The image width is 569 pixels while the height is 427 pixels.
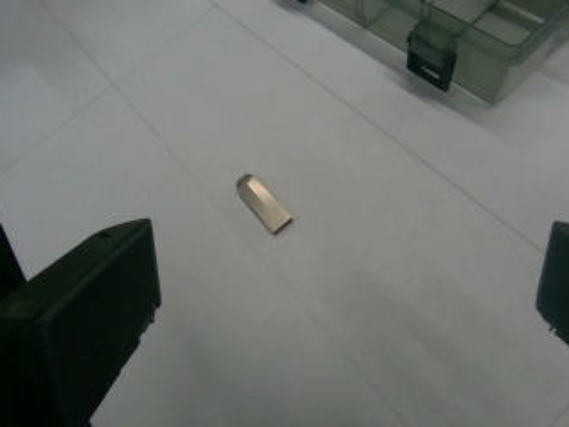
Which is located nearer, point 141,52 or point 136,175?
point 136,175

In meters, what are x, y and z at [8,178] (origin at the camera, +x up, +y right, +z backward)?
(0.023, -0.180, -0.263)

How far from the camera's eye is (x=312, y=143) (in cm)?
21.3

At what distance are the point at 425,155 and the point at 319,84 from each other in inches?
3.08

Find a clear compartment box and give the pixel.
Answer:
[475, 36]

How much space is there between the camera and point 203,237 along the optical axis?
0.681 feet

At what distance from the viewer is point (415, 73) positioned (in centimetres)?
20.5

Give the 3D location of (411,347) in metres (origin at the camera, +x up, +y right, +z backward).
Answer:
(-0.057, 0.054, -0.160)

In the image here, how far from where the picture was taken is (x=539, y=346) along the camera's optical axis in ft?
0.48

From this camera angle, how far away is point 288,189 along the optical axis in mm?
206

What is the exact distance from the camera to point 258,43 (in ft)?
0.83

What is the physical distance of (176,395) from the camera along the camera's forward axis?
178 mm

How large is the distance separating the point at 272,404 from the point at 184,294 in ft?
0.23

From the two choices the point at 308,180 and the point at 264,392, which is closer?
the point at 264,392

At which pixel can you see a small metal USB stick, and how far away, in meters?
(262, 203), 0.205 meters

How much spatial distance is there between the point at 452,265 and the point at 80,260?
0.483ft

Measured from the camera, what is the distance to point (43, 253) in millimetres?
230

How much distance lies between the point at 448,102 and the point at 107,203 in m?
0.20
